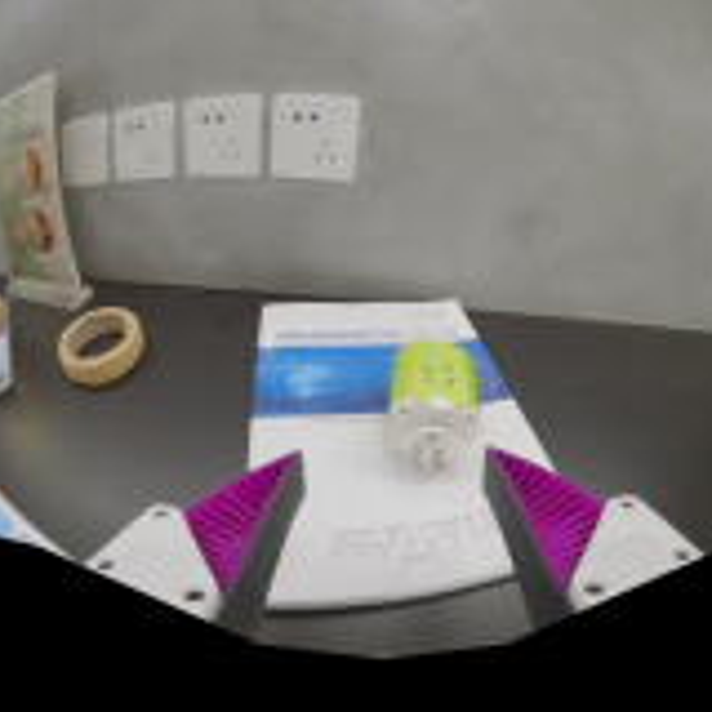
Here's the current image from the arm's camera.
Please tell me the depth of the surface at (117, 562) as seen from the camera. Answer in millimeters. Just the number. 72
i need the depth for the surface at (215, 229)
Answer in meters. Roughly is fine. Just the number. 0.42
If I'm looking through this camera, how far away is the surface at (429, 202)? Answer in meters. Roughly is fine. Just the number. 0.38
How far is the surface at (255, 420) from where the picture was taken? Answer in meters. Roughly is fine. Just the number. 0.29
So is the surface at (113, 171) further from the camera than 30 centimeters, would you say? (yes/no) Yes
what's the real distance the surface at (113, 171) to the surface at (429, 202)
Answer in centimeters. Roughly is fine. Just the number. 39
